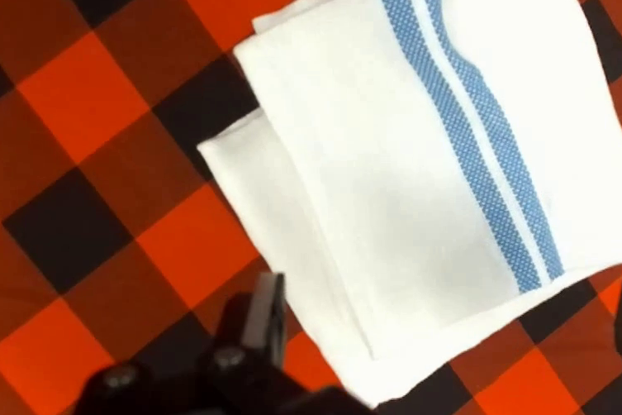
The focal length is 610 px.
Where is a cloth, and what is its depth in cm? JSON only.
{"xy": [427, 174], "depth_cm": 23.9}
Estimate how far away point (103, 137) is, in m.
0.262
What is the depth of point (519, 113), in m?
0.241
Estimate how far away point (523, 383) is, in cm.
30.1
